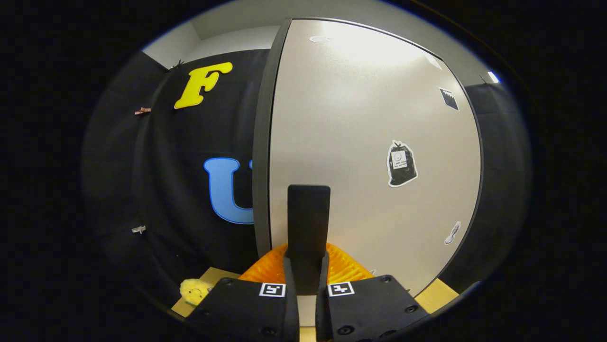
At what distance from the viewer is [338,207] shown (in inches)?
5.86

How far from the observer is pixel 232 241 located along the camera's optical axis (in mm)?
593

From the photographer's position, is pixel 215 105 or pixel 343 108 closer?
pixel 343 108

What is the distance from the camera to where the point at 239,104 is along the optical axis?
1.726 ft

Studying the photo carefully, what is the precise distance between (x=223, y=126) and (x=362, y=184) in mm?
600

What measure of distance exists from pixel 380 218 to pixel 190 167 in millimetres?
694

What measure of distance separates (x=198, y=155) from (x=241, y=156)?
203 mm

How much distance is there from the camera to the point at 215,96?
502 mm

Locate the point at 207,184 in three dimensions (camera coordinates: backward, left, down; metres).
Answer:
(-0.548, 0.411, 0.032)

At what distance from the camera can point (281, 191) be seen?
14.7 cm

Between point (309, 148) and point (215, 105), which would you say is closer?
point (309, 148)

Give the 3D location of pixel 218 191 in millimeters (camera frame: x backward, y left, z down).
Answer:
(-558, 360, 67)

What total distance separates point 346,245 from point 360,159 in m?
0.11

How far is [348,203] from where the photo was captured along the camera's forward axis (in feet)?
0.49

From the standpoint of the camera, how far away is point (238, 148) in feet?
1.80

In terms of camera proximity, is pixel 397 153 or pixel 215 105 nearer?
pixel 397 153

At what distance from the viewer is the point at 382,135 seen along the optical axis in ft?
0.47
